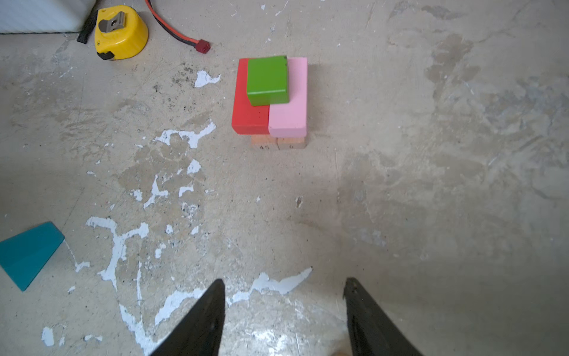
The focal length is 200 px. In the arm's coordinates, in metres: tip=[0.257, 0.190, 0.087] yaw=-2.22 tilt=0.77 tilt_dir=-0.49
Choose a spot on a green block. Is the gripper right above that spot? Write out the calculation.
Green block: pixel (267, 80)
Where the gripper would land: (296, 269)
Gap right in the picture ≈ -0.012 m
Gap up in the picture ≈ 0.124 m
Picture right, in the arm's axes = (cos(yaw), sin(yaw)) = (cos(-2.22), sin(-2.22)) = (-0.605, -0.797)
Picture up, in the arm's axes = (-sin(yaw), cos(yaw)) = (0.797, -0.605)
Move = gap right * picture right + gap up * picture up = -0.012 * (-0.605, -0.797) + 0.124 * (0.797, -0.605) = (0.106, -0.065) m
Goal = tip + move = (0.257, 0.190) + (0.106, -0.065) = (0.363, 0.125) m
Distance to move = sqrt(0.106^2 + (-0.065)^2) = 0.124 m
Lined up (within 0.02 m)? 0.124 >= 0.02, so no
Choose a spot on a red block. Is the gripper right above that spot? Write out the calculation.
Red block: pixel (247, 119)
Where the gripper would land: (296, 269)
Gap right in the picture ≈ -0.031 m
Gap up in the picture ≈ 0.107 m
Picture right, in the arm's axes = (cos(yaw), sin(yaw)) = (cos(-2.22), sin(-2.22)) = (-0.605, -0.797)
Picture up, in the arm's axes = (-sin(yaw), cos(yaw)) = (0.797, -0.605)
Move = gap right * picture right + gap up * picture up = -0.031 * (-0.605, -0.797) + 0.107 * (0.797, -0.605) = (0.104, -0.040) m
Goal = tip + move = (0.257, 0.190) + (0.104, -0.040) = (0.361, 0.150) m
Distance to move = sqrt(0.104^2 + (-0.040)^2) = 0.111 m
Lined up (within 0.02 m)? 0.111 >= 0.02, so no
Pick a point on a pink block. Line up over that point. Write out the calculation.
Pink block: pixel (289, 119)
Where the gripper would land: (296, 269)
Gap right in the picture ≈ 0.001 m
Gap up in the picture ≈ 0.104 m
Picture right, in the arm's axes = (cos(yaw), sin(yaw)) = (cos(-2.22), sin(-2.22)) = (-0.605, -0.797)
Picture up, in the arm's axes = (-sin(yaw), cos(yaw)) = (0.797, -0.605)
Move = gap right * picture right + gap up * picture up = 0.001 * (-0.605, -0.797) + 0.104 * (0.797, -0.605) = (0.082, -0.064) m
Goal = tip + move = (0.257, 0.190) + (0.082, -0.064) = (0.339, 0.126) m
Distance to move = sqrt(0.082^2 + (-0.064)^2) = 0.104 m
Lined up before moving (within 0.02 m)? 0.104 >= 0.02, so no
